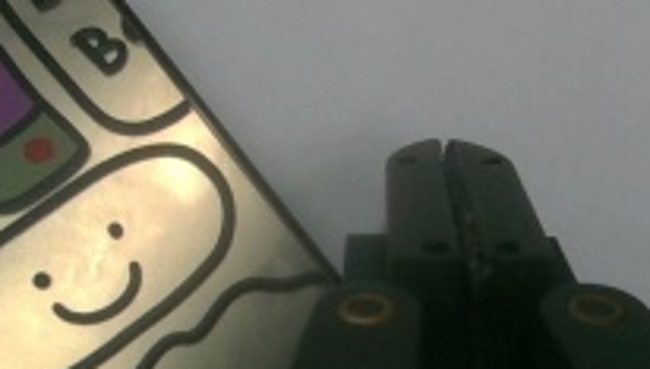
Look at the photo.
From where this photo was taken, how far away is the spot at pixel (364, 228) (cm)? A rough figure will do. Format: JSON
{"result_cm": 11}
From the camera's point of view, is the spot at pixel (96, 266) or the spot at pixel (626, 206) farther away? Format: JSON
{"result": "spot at pixel (626, 206)"}
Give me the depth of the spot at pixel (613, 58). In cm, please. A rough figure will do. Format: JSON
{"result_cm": 13}
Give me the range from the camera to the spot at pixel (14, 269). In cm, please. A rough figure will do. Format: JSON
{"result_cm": 8}
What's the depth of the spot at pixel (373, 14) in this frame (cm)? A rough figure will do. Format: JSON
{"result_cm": 13}
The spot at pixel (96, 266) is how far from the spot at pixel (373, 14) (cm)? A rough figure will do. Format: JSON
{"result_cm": 7}
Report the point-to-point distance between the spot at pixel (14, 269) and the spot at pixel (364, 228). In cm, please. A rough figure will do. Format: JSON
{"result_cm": 5}
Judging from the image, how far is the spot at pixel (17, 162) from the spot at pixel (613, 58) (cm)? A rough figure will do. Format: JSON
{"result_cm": 11}
